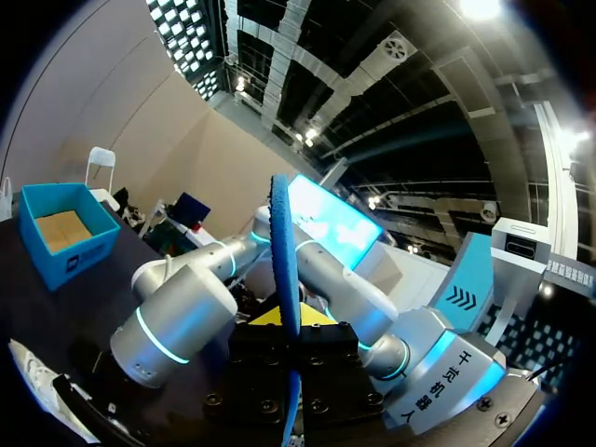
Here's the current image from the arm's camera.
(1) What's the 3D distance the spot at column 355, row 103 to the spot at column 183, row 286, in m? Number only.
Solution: 6.04
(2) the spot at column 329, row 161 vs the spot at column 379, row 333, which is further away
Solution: spot at column 329, row 161
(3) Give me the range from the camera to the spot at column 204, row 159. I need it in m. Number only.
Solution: 2.15
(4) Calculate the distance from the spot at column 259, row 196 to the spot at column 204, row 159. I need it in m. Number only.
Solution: 0.86
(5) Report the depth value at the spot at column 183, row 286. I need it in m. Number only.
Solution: 0.20
